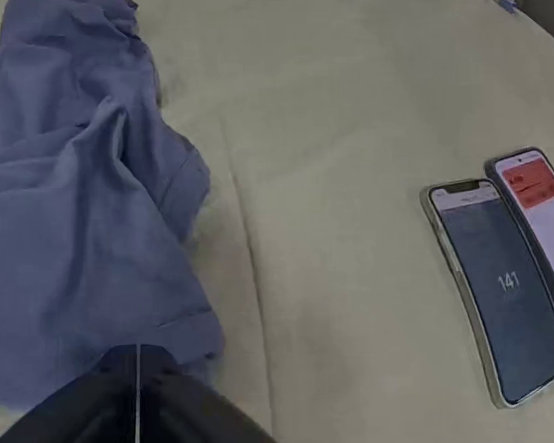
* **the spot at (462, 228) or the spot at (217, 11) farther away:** The spot at (217, 11)
